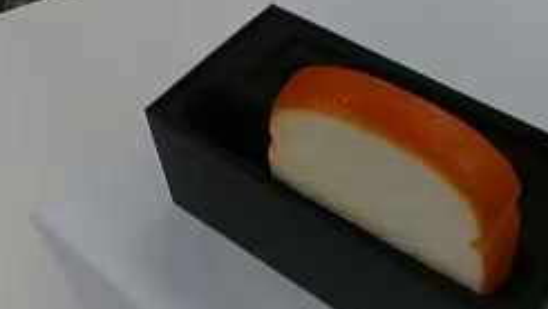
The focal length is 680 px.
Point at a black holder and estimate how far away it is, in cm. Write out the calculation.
Location: (345, 276)
Edges: (300, 286), (429, 79)
Apparent size = sqrt((429 - 300)**2 + (286 - 79)**2) = 244 px
True size ~ 11.6 cm
Depth = focal length * true size / apparent size = 680 * 11.6 / 244 = 32.3 cm
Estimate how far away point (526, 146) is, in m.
0.296
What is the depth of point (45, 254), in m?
0.483
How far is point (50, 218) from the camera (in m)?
0.368
